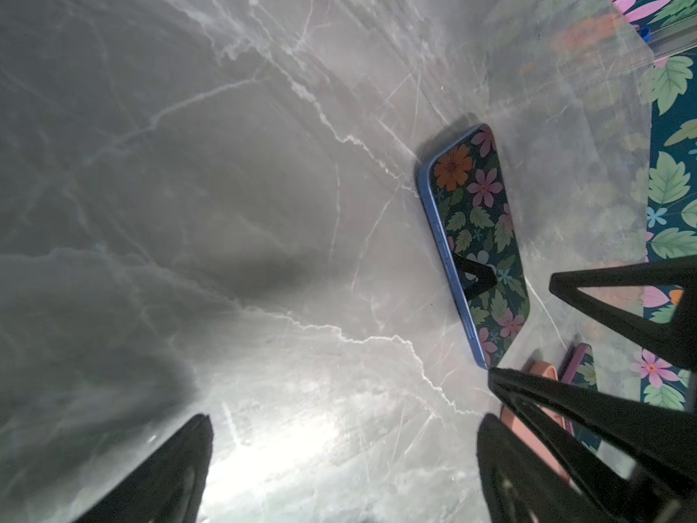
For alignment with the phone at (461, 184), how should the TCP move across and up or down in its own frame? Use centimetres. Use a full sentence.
The gripper is lined up with the phone at (461, 184) once it moves 7.0 centimetres right and 5.0 centimetres up.
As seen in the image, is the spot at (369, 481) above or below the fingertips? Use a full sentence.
The spot at (369, 481) appears below the fingertips in the image.
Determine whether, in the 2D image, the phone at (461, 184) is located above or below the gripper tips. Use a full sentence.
In the 2D image, the phone at (461, 184) is above the gripper tips.
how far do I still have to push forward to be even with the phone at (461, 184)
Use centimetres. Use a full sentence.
The gripper's remaining advance to be level with the phone at (461, 184) is 11.3 centimetres.
